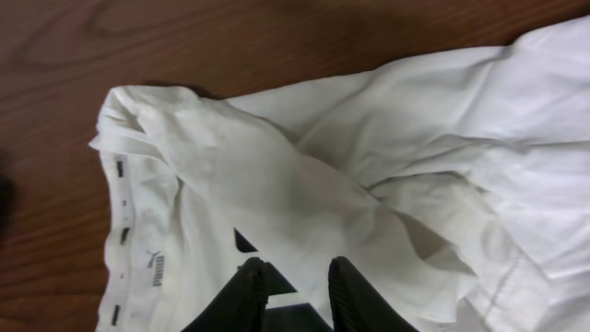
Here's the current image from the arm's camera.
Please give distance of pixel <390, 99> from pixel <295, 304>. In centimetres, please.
About 15.2 centimetres apart.

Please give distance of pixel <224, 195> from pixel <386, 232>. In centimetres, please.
About 11.4 centimetres apart.

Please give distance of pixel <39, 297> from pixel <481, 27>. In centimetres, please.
About 39.3 centimetres apart.

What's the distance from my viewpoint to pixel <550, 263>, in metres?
Approximately 0.169 metres.

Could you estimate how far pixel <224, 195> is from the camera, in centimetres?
Maybe 21.7 centimetres.

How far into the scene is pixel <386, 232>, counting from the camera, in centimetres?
That's 17.8 centimetres.

